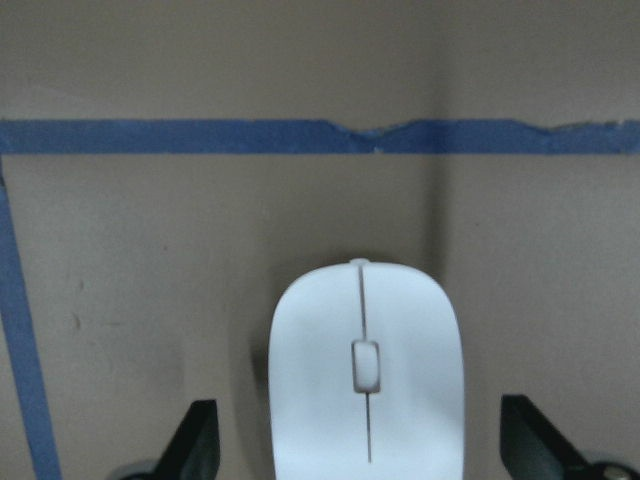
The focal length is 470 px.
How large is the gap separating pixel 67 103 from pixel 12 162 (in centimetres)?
2.6

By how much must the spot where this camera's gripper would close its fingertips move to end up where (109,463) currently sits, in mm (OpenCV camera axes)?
(-89, 24, 9)

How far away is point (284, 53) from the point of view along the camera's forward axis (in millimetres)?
130

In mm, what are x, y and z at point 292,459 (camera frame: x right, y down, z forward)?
(-9, 66, 139)

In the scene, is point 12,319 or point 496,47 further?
point 12,319

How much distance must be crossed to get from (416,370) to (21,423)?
14.1cm

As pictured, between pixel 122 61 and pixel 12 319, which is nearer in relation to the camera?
pixel 122 61

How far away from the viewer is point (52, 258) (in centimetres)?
14.7

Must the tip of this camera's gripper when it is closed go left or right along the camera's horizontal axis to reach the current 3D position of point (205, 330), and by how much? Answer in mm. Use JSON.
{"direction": "left", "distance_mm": 50}

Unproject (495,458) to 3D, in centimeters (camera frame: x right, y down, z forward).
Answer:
(6.2, 7.9, 16.7)

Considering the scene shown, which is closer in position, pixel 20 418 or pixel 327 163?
pixel 327 163

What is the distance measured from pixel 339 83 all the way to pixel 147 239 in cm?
7.5

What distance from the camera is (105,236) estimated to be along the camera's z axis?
0.145 metres

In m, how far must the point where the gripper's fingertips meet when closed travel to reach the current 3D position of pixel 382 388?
0.031

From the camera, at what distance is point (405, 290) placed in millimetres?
133

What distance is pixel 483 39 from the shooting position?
0.128 metres

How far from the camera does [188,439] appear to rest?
120mm

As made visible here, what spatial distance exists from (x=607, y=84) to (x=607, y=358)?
88mm

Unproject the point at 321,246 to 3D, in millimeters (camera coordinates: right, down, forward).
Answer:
(0, 2, 145)

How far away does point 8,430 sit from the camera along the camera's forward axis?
166mm

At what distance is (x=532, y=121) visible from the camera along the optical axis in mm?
134

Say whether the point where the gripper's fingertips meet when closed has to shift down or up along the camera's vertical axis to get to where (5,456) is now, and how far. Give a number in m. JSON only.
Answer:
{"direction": "down", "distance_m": 0.022}

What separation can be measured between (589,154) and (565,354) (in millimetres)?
66

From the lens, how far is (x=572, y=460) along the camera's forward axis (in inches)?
4.33

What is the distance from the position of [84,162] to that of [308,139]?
0.067 meters
